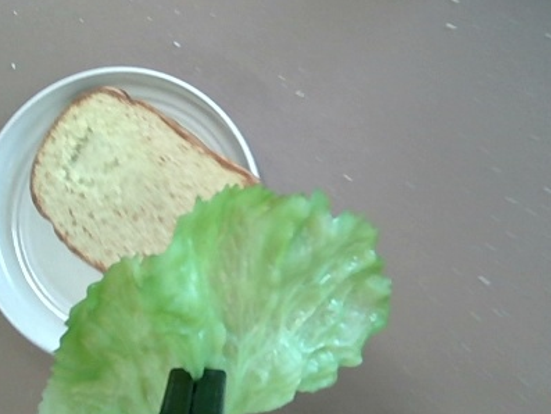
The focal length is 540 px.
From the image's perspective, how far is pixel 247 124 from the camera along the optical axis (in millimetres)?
379

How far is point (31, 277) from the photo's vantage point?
0.360 metres

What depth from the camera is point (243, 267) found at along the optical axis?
0.167 meters

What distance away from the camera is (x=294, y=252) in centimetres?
17.1

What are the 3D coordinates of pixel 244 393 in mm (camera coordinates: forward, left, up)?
(156, 9, -54)

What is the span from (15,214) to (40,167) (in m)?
0.038

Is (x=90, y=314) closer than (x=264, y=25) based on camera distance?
Yes

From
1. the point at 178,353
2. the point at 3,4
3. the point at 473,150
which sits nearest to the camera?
the point at 178,353

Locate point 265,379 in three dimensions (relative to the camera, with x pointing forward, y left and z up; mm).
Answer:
(160, 3, -52)

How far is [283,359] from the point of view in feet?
0.537

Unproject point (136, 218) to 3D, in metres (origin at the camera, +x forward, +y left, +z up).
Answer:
(0.345, 0.091, -0.008)

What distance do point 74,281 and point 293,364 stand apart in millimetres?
245

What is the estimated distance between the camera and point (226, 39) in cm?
38.6

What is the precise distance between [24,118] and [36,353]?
0.166 metres

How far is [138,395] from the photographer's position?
154 mm

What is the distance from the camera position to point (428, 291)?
1.178ft

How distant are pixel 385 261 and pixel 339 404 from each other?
9.8 centimetres

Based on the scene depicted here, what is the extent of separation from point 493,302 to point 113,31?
12.84 inches

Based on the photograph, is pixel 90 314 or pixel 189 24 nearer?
pixel 90 314

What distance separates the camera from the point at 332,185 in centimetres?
37.1

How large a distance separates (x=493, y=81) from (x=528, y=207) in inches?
3.45

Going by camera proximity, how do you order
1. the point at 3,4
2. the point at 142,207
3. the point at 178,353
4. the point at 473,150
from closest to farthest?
the point at 178,353, the point at 142,207, the point at 473,150, the point at 3,4

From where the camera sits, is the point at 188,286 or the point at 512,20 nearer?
the point at 188,286
